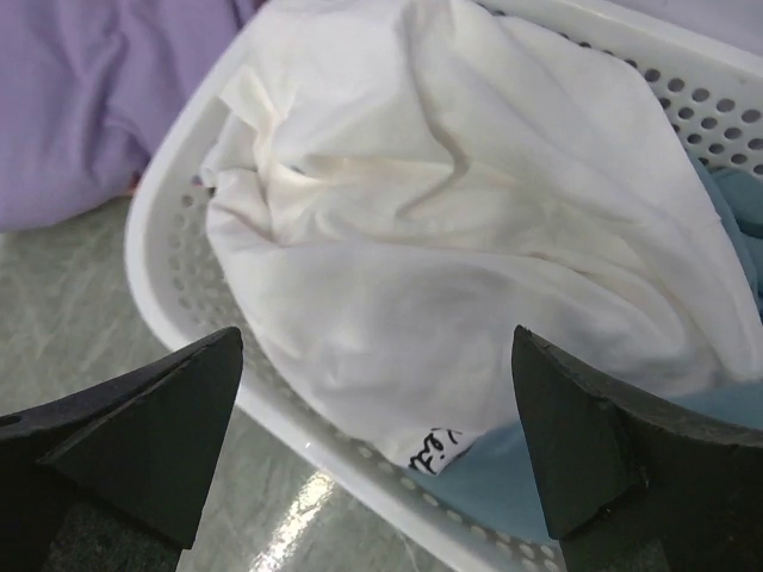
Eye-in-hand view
What's the forward offset of the basket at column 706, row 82 from the fingertips along the tool axis (cm)? Leave out the unit.
12.4
Please estimate the fingertips' distance from the white cloth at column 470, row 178. Give it in cm. Leave out the unit.
10.9
Need the left-right offset of the basket wrt the fingertips. Give it in cm.
14.7 to the right
